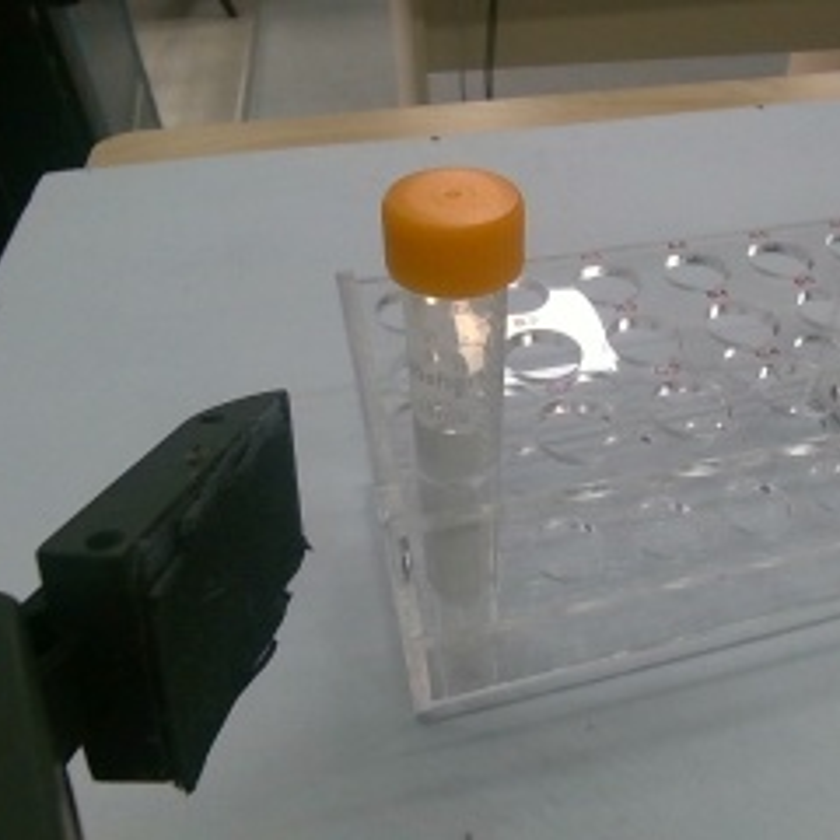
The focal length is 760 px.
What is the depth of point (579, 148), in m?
0.414
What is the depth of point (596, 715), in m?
0.179
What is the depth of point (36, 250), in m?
0.331
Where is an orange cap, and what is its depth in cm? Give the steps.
Position in the image: (449, 208)
Edges: (386, 232), (523, 232)
Size in the image = 523 - 386 = 137 px
Real size ≈ 1.9 cm
Depth = focal length × real size / size in the image = 760 × 1.9 / 137 = 10.5 cm
